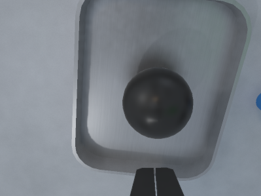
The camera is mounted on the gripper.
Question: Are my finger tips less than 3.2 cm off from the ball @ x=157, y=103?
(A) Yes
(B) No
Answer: B

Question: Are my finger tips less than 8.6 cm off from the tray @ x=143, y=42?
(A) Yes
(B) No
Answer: B

